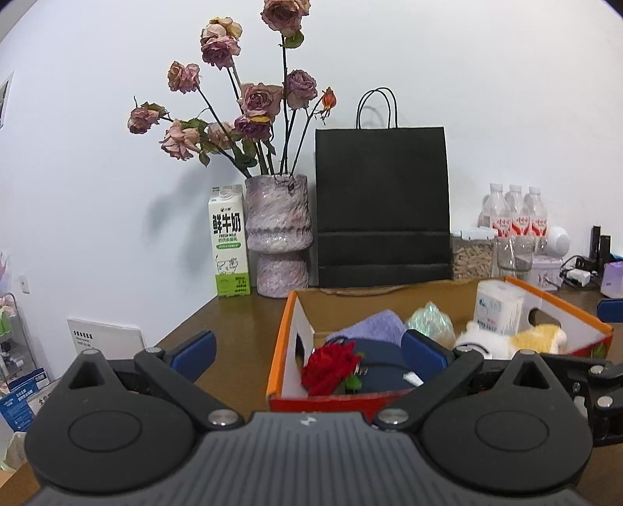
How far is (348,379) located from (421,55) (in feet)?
2.33

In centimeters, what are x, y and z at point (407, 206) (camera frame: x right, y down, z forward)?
(18.2, -10.2, 51.4)

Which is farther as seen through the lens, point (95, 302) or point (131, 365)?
point (95, 302)

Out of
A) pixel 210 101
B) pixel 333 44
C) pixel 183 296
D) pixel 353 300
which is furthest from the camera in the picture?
pixel 183 296

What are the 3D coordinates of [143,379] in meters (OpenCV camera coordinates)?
(-0.055, 0.039, 0.079)

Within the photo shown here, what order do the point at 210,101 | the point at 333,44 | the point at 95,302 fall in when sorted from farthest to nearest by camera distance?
the point at 95,302, the point at 210,101, the point at 333,44

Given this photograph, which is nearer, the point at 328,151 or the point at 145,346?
the point at 328,151

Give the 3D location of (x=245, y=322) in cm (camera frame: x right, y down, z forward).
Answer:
(-10.6, 10.1, 46.6)

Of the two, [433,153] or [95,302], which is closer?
[433,153]

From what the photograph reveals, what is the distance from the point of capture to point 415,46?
1.735 feet

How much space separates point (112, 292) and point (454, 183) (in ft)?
3.37

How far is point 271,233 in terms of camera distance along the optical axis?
54.3 centimetres

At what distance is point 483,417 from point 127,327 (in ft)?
3.23

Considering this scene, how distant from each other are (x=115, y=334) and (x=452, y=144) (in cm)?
113.3

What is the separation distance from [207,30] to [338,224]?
0.45 m

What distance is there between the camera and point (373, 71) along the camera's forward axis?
56.1cm

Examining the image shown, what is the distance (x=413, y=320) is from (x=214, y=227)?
432 mm

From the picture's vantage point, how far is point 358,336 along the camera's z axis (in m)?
0.36

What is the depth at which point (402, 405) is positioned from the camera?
0.06 m

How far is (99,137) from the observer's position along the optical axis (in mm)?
681

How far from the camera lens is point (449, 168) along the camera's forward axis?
0.59 m

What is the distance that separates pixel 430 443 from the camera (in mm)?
47

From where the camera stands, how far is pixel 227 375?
12.16 inches
